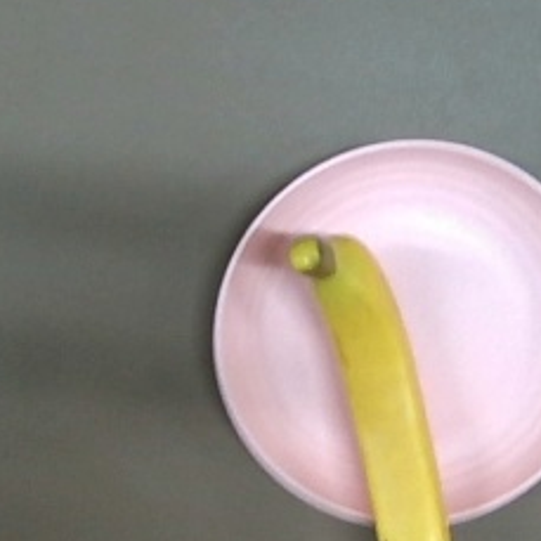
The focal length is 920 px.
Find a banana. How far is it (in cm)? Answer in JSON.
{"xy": [355, 294], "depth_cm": 42.9}
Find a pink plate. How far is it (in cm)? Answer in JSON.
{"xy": [490, 268], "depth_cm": 46.4}
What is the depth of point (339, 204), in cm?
45.8
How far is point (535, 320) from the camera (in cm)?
46.7
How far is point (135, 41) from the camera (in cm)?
45.9
